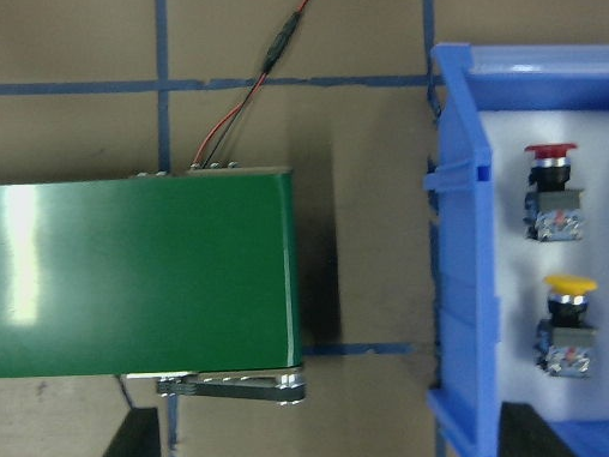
the yellow button seen at (568, 284) to the red button seen at (549, 151) dist (meters) ... 0.104
the point at (136, 17) distance from viewpoint (meters) ... 0.473
the point at (136, 17) → the point at (148, 130) length (meters) ... 0.097
sensor-to-point at (138, 396) distance (meters) ... 0.494
the yellow button seen at (568, 284) vs the point at (480, 452) nearer ... point at (480, 452)
